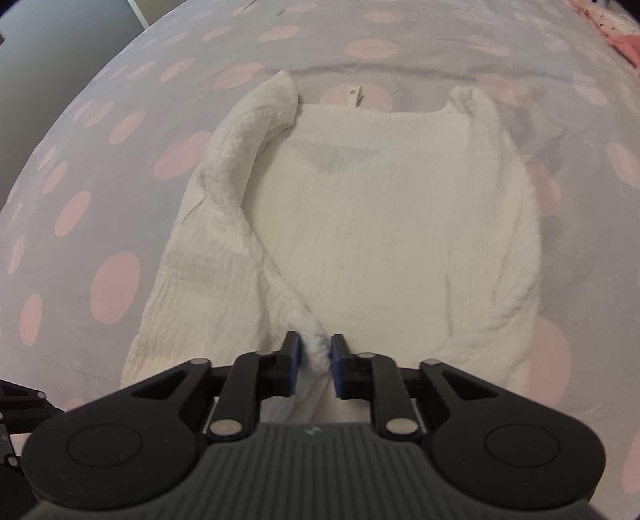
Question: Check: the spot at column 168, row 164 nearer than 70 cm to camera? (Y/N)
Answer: Y

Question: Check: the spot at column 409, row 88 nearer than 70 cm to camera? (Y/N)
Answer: Y

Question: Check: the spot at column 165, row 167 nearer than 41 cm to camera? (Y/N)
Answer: Y

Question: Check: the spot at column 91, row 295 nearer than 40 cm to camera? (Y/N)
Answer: Y

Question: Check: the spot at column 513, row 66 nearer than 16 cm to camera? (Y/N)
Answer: N

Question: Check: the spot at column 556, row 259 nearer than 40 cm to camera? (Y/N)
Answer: Y

